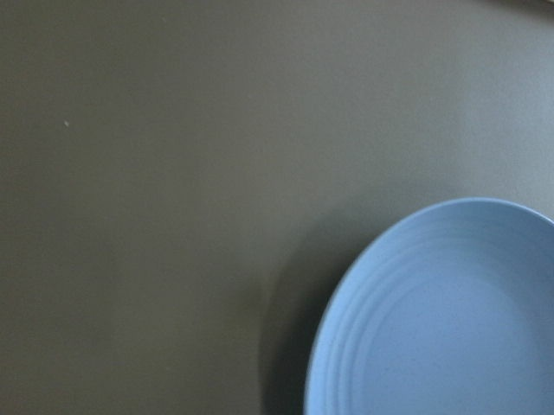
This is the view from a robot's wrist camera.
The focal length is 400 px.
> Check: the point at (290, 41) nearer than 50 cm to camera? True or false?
True.
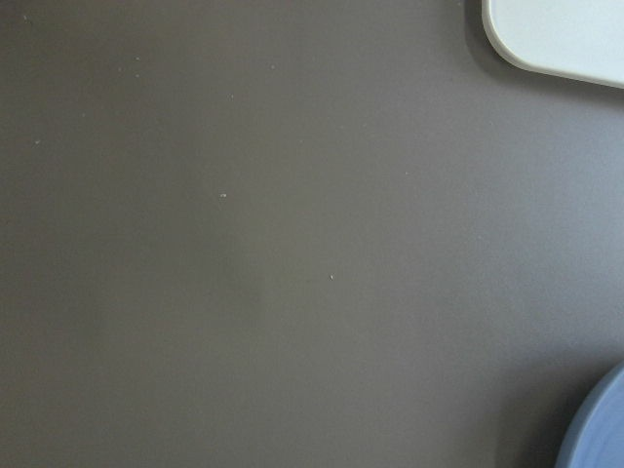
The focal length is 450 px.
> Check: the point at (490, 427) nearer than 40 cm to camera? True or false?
True.
